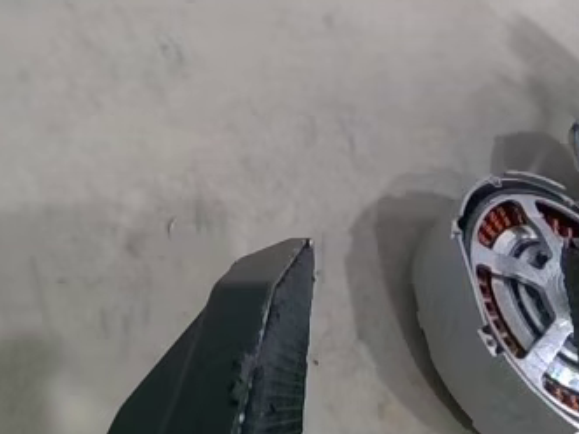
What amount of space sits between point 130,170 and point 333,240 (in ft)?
0.188

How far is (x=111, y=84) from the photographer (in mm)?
193

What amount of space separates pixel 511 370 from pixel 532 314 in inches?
1.28

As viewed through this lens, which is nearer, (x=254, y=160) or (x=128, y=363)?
(x=128, y=363)

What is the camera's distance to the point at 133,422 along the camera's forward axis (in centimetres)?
6.9

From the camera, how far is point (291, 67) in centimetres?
23.3

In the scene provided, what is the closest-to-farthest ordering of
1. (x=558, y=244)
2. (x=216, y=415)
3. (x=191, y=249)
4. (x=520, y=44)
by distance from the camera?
(x=216, y=415), (x=191, y=249), (x=558, y=244), (x=520, y=44)

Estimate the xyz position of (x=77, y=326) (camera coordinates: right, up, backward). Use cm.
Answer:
(-4.3, -2.2, -14.8)

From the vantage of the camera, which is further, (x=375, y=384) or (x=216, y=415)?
(x=375, y=384)

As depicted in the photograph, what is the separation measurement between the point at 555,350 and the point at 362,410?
6.1 cm

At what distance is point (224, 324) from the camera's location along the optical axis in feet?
0.254

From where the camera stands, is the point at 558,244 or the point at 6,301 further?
the point at 558,244

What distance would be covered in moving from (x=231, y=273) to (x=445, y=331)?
10.4 centimetres

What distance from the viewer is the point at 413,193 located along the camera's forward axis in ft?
0.736

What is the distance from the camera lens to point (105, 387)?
0.143m

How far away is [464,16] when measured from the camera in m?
0.323

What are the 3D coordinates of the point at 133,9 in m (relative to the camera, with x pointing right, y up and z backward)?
(-0.047, 0.063, -0.215)

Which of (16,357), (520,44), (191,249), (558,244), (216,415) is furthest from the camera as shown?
(520,44)

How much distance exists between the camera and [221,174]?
0.190 m

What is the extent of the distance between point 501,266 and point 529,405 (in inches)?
1.78

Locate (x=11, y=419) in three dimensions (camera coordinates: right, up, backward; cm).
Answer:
(-5.0, -3.7, -13.2)

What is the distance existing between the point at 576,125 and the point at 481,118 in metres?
0.040

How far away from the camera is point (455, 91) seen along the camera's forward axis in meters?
0.277
